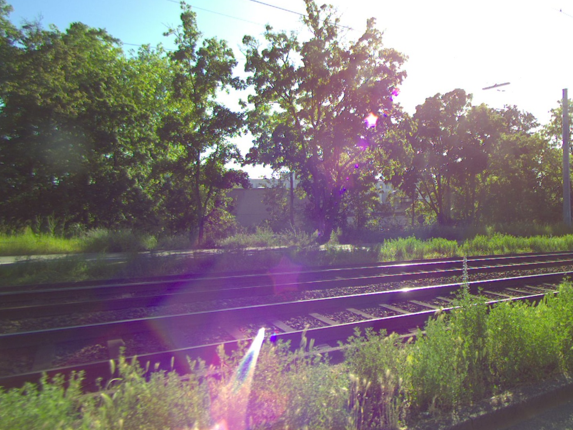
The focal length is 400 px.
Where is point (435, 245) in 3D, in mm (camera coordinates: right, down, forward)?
(5151, 1019, 13511)

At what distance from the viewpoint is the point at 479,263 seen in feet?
33.8

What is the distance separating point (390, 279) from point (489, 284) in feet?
7.24

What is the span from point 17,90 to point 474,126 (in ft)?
104

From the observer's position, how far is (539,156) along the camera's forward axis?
3795cm

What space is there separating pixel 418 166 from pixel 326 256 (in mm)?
21329

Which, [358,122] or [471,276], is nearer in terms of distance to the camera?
[471,276]

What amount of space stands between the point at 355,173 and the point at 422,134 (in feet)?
67.0

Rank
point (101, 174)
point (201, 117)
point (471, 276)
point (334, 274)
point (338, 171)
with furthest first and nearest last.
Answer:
point (101, 174) → point (338, 171) → point (201, 117) → point (334, 274) → point (471, 276)

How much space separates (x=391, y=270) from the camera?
409 inches

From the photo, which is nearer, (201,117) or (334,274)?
(334,274)

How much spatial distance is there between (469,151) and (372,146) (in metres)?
12.5

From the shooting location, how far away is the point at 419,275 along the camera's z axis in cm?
845

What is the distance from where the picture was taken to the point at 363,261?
1141cm

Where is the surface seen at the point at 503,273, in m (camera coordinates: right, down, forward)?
(5.12, 1.33, 9.08)

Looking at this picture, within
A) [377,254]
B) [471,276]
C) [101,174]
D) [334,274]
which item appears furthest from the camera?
[101,174]

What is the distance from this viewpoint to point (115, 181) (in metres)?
23.0

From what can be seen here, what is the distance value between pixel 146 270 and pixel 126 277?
0.52 m

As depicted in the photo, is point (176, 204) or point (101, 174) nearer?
point (176, 204)

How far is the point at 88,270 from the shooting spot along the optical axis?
29.6ft

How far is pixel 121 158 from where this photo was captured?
2785cm

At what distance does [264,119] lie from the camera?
20.6 meters

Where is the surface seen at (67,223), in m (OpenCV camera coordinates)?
(-11.51, 0.44, 22.83)
